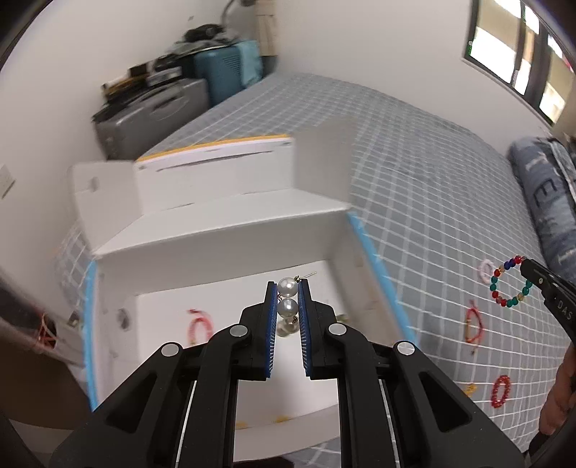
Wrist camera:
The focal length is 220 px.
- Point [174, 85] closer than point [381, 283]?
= No.
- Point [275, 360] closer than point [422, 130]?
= Yes.
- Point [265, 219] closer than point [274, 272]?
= Yes.
